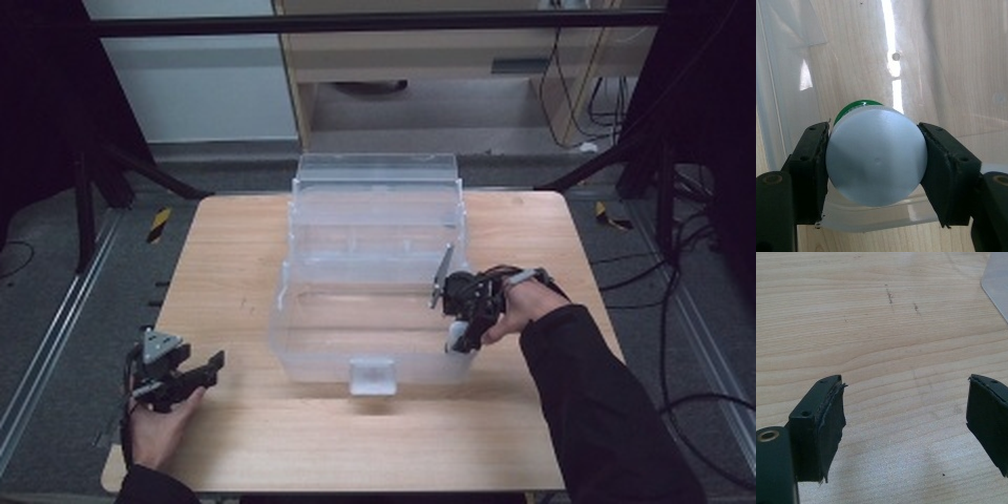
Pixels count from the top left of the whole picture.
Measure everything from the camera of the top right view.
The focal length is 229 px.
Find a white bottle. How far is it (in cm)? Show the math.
Pixel: (875, 159)
Opposite edges: (876, 105), (876, 206)
Size in the image = 206 − 105 = 101 px
True size ≈ 3.8 cm
Distance from the camera = focal length × true size ÷ size in the image = 229 × 3.8 ÷ 101 = 8.6 cm
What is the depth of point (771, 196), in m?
0.062
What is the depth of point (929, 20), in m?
0.177
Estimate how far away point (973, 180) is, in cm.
7.0
